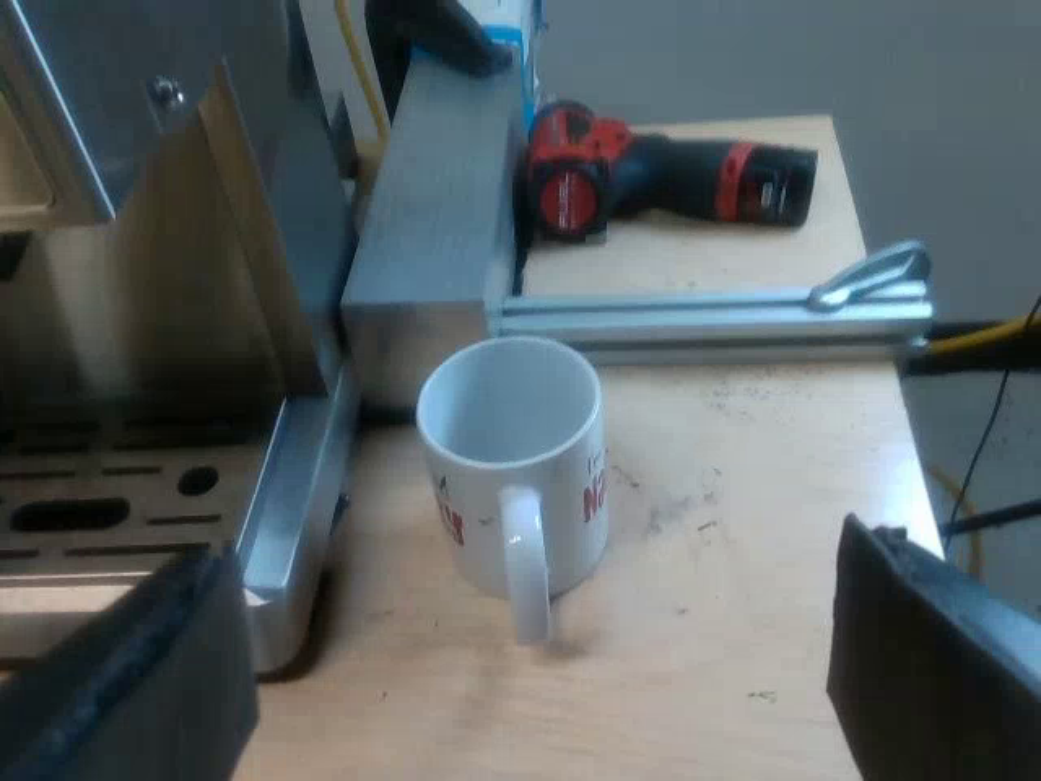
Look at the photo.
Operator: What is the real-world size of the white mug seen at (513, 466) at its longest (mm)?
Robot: 137 mm
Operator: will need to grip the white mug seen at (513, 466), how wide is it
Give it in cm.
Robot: 7.5 cm
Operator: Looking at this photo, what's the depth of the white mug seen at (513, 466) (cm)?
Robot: 40.3 cm
